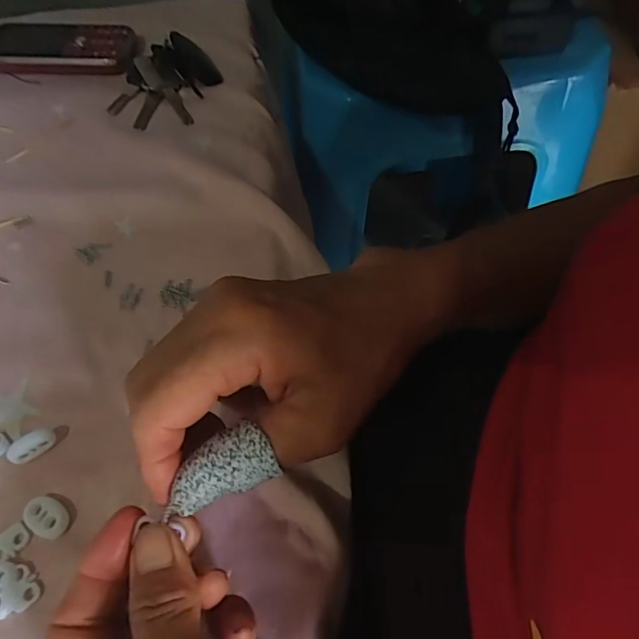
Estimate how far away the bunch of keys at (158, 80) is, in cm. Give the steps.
Edge pixels: (195, 43), (136, 128)
Physical size ≈ 8.2 cm
Size in pixels = √((195 − 136)² + (128 − 43)²) = 103 px
Focal length ≈ 510 px
Depth = focal length × physical size / size in pixels = 510 × 8.2 / 103 = 40.6 cm
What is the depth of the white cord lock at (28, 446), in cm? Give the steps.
Edge pixels: (7, 459), (54, 432)
Physical size ≈ 2.7 cm
Size in pixels = √((54 − 7)² + (459 − 432)²) = 54 px
Depth = focal length × physical size / size in pixels = 510 × 2.7 / 54 = 25.5 cm
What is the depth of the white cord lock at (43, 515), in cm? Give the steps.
Edge pixels: (22, 517), (70, 517)
Physical size ≈ 2.2 cm
Size in pixels = 70 − 22 = 48 px
Depth = focal length × physical size / size in pixels = 510 × 2.2 / 48 = 23.4 cm
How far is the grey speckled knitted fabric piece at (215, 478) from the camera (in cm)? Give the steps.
Edge pixels: (162, 520), (280, 467)
Physical size ≈ 4.8 cm
Size in pixels = √((280 − 162)² + (520 − 467)²) = 129 px
Depth = focal length × physical size / size in pixels = 510 × 4.8 / 129 = 19.0 cm
